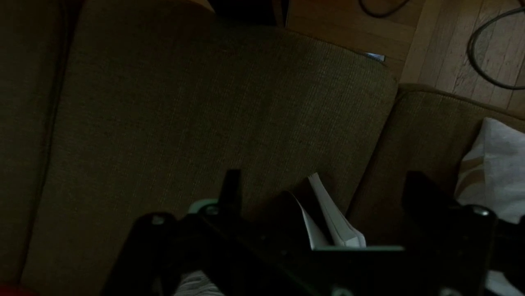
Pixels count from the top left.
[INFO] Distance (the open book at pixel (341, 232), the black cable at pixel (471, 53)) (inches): 32.3
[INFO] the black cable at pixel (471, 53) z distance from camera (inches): 32.5
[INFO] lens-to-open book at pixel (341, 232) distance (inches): 10.5
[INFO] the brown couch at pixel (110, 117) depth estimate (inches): 19.5
